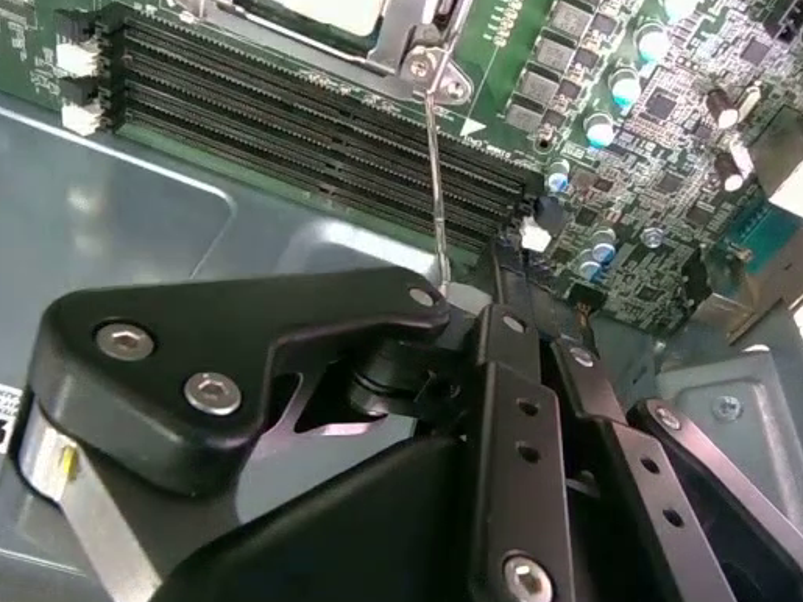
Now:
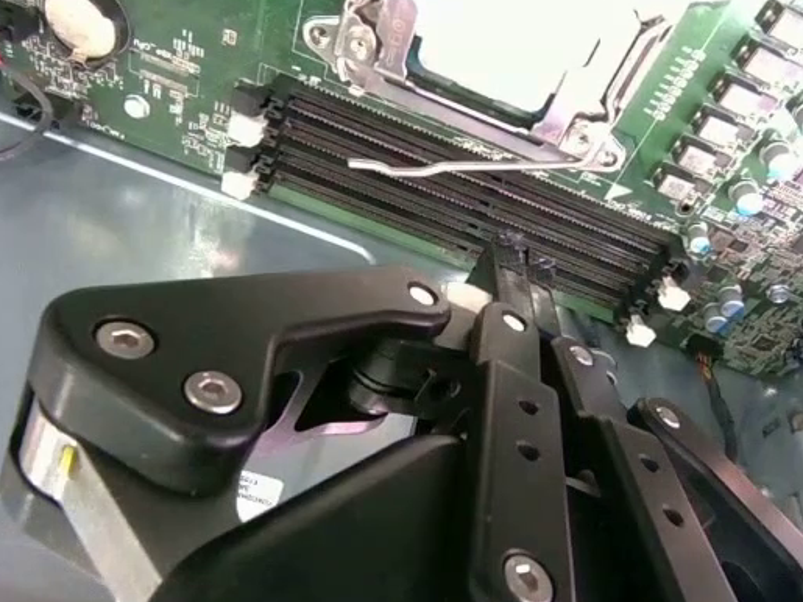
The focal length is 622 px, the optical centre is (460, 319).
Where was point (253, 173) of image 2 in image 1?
[96, 108]
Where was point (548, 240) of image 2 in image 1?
[411, 183]
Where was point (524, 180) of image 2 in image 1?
[375, 115]
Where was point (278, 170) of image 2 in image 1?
[126, 107]
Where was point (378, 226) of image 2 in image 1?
[238, 169]
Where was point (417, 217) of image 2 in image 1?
[275, 158]
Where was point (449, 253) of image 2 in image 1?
[314, 197]
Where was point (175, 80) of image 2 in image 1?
[11, 10]
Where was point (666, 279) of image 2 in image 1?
[527, 219]
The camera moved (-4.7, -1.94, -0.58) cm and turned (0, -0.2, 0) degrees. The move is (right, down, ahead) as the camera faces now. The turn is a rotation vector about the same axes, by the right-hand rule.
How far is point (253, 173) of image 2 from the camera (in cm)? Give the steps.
Match in image 1: (96, 108)
Lens distortion: small
With the camera's turn undone = (96, 108) rotated by (0, 0.2, 0) degrees = (99, 108)
Disparity in x = 99 − 253 = -154 px
Pixels from centre = 99 − 460 = -361 px
Depth = (focal length × move right − pixels from centre × move ahead) / disparity = (622 × (-4.7) − (-361) × (-0.58)) / (-154) = (-2923.4 − 209.38) / (-154) = -3132.78 / (-154) = 20.3 cm
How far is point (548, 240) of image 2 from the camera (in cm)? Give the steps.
Match in image 1: (411, 183)
Lens distortion: small
With the camera's turn undone = (411, 183) rotated by (0, 0.2, 0) degrees = (413, 183)
Disparity in x = 413 − 548 = -135 px
Pixels from centre = 413 − 460 = -47 px
Depth = (focal length × move right − pixels from centre × move ahead) / disparity = (622 × (-4.7) − (-47) × (-0.58)) / (-135) = (-2923.4 − 27.26) / (-135) = -2950.66 / (-135) = 21.9 cm
